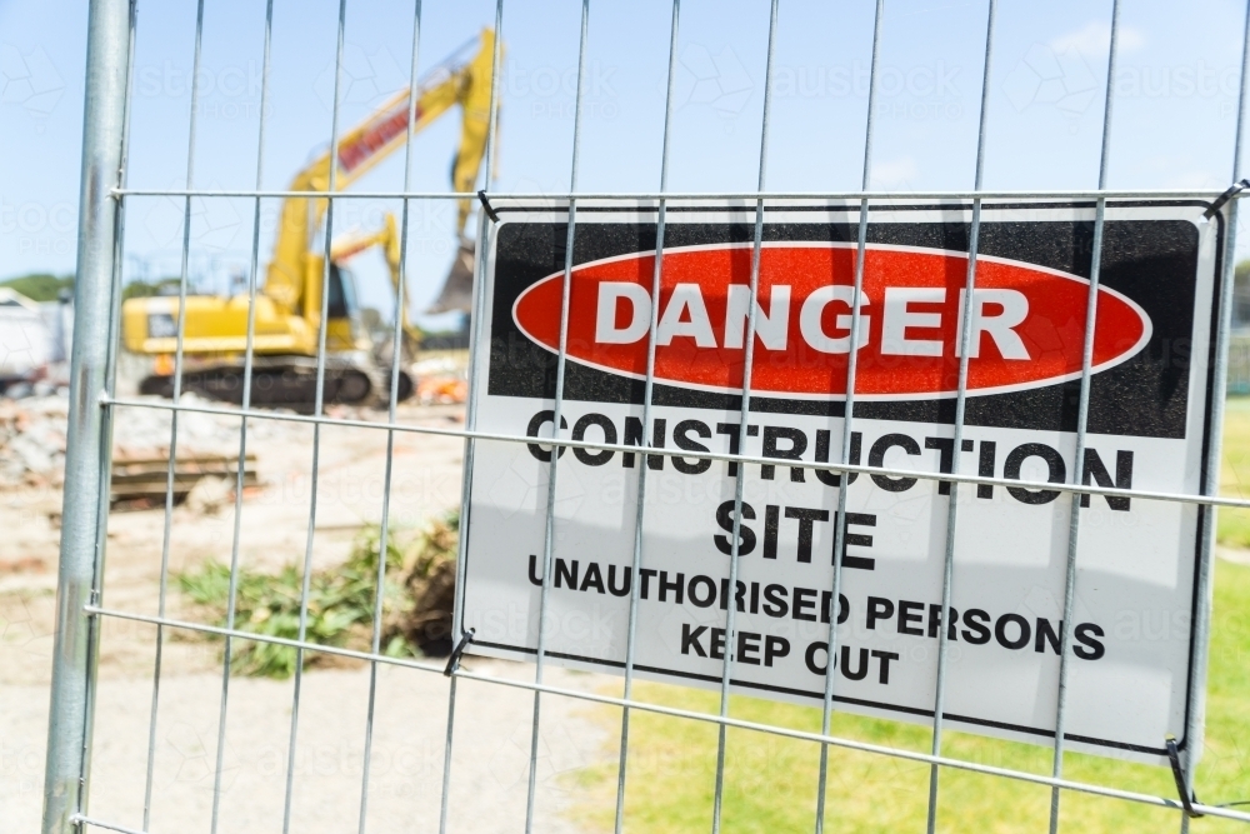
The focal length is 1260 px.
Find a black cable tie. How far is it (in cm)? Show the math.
Location: (1180, 780)
Endpoints: (1170, 735), (1190, 815)
Size in pixels = sqrt((1190 - 1170)^2 + (815 - 735)^2) = 82 px
Actual size ≈ 6.2 cm
Distance from the camera = focal length * actual size / size in pixels = 1260 * 6.2 / 82 = 95.3 cm
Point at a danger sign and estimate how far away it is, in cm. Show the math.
Location: (885, 433)
Endpoints: (479, 427), (1198, 483)
Size in pixels = sqrt((1198 - 479)^2 + (483 - 427)^2) = 721 px
Actual size ≈ 58.4 cm
Distance from the camera = focal length * actual size / size in pixels = 1260 * 58.4 / 721 = 102.1 cm
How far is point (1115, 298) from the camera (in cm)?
97.9
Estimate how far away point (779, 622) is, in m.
1.044
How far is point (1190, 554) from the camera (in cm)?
96.3
